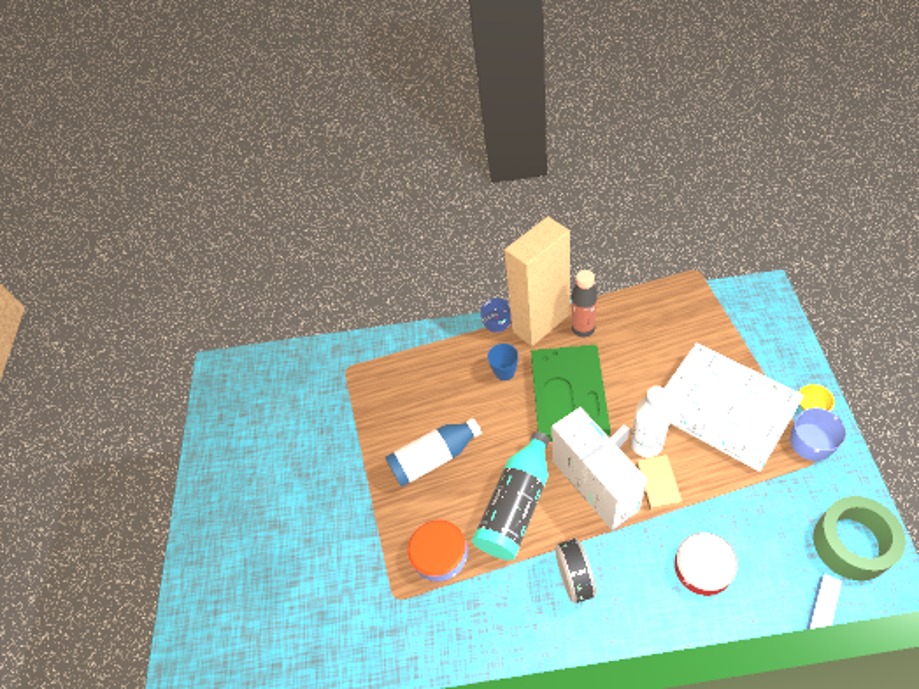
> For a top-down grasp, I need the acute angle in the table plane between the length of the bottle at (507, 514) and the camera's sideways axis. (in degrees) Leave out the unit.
65
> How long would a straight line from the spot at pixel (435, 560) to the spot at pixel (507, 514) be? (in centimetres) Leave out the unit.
12.3
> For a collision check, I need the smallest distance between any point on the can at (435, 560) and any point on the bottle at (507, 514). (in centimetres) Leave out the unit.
1.0
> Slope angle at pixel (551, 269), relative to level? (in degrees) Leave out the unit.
90
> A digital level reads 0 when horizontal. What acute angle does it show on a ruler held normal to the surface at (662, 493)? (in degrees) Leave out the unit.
89
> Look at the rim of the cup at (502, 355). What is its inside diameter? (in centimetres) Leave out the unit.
5.1
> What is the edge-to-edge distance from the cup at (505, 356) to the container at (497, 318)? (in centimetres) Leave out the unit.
6.3
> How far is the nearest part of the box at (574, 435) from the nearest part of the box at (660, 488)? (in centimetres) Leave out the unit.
1.6
